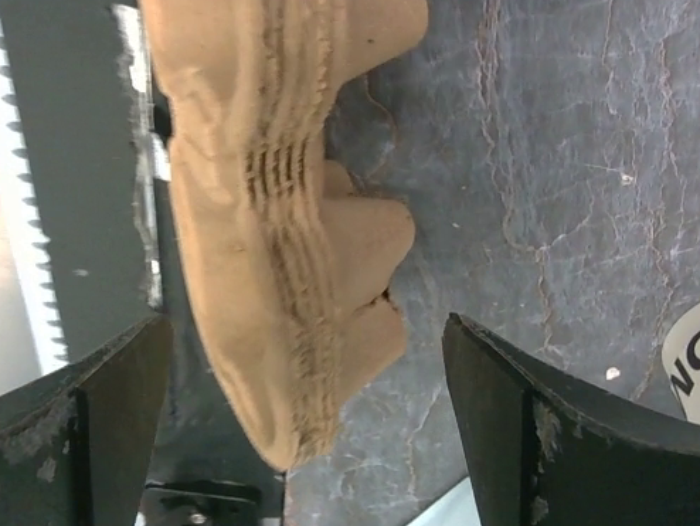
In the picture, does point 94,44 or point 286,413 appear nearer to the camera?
point 286,413

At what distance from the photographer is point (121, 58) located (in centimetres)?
19.8

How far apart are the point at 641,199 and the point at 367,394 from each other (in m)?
0.151

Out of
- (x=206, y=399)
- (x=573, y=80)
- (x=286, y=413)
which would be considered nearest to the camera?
(x=286, y=413)

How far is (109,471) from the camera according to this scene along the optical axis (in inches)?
4.00

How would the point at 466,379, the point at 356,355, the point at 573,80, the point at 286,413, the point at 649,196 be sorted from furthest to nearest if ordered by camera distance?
the point at 649,196, the point at 573,80, the point at 356,355, the point at 286,413, the point at 466,379

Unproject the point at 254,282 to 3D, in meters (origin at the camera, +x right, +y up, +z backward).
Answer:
(-0.024, -0.005, -0.137)

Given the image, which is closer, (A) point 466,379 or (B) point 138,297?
(A) point 466,379

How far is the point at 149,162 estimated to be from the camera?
219mm

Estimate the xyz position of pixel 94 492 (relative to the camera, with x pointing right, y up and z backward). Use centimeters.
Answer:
(-4.5, -4.0, -9.4)

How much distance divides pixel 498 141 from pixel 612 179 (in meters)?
0.048

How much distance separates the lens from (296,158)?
13.6 cm

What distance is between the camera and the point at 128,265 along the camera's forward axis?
244mm

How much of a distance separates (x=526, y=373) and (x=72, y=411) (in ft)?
0.259

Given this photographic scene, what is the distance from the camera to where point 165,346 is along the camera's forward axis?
0.143 meters

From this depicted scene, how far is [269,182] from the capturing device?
13.7 cm

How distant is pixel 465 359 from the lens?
13.0 centimetres

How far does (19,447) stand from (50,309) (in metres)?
0.214

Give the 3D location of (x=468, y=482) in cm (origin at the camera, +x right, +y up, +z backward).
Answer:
(6.3, -11.7, -30.2)

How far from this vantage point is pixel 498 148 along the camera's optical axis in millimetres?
216

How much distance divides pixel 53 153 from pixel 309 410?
0.153 m

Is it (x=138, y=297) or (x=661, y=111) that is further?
(x=138, y=297)

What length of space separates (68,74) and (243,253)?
0.124 m
